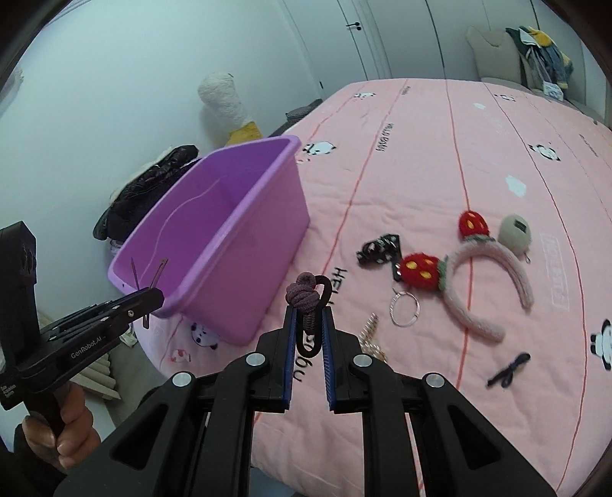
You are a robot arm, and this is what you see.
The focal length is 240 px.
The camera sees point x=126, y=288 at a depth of 24.6 cm.
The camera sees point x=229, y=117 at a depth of 143.2 cm.
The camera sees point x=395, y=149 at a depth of 56.3 cm.
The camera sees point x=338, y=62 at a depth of 208.9 cm.
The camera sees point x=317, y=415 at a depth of 26.1 cm.
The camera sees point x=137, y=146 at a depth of 117.0 cm.
